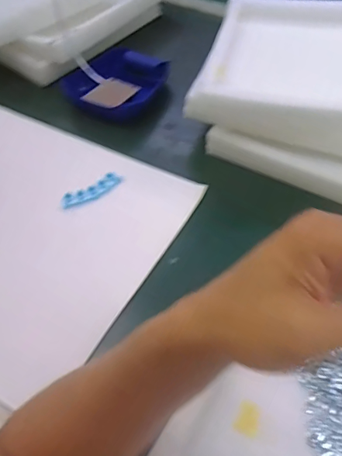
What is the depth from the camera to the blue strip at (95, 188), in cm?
68.8
